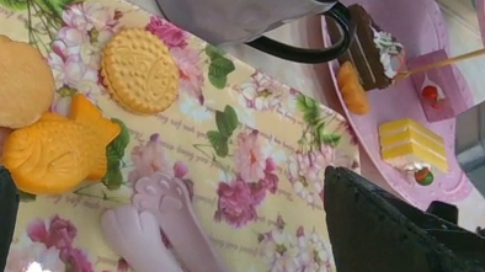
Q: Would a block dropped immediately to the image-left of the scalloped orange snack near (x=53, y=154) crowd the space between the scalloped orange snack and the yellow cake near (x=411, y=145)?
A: No
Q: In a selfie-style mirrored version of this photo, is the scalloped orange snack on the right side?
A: Yes
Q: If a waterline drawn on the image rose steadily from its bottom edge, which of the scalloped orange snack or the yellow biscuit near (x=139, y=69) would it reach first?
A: The scalloped orange snack
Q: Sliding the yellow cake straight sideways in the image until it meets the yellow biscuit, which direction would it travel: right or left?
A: Left
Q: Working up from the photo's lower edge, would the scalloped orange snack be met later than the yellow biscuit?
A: No
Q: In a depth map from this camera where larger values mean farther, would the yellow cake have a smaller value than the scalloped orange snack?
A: No
